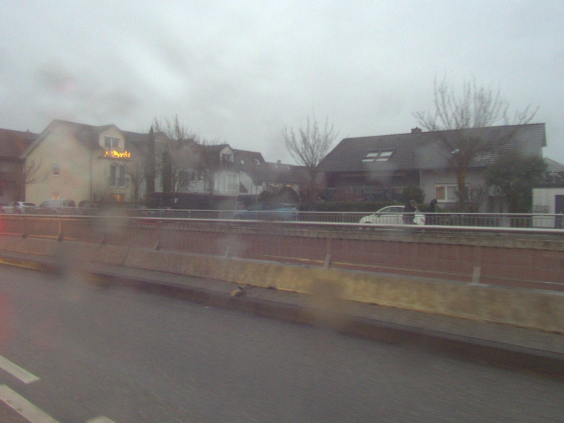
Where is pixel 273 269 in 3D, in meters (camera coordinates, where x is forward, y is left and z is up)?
(17.02, 0.37, -2.24)

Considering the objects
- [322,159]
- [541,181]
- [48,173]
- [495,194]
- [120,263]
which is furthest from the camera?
[48,173]

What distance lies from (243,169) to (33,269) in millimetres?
58510

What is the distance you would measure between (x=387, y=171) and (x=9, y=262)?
31005 millimetres

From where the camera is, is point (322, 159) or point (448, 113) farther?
point (322, 159)

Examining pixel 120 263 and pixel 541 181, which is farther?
pixel 541 181

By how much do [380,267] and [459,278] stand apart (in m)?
2.45

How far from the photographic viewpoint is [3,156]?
157ft

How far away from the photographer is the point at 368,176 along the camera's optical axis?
36419 mm

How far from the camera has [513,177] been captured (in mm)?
26919

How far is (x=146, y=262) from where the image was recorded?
8399mm

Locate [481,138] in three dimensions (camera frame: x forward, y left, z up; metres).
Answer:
(13.89, -6.40, 2.29)

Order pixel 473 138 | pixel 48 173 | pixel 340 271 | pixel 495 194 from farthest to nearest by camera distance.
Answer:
pixel 48 173, pixel 495 194, pixel 340 271, pixel 473 138

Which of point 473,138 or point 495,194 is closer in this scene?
point 473,138

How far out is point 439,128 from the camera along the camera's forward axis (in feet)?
47.4

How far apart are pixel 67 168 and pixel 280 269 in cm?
3214

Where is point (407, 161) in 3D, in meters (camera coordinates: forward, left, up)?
(35.11, -10.25, 4.01)

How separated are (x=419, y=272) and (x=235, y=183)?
1743 inches

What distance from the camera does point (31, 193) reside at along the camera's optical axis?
42731 mm

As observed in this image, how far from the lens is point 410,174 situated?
119 feet

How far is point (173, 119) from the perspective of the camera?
3837 centimetres

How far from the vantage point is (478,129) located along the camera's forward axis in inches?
516

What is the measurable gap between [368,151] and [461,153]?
24679 millimetres
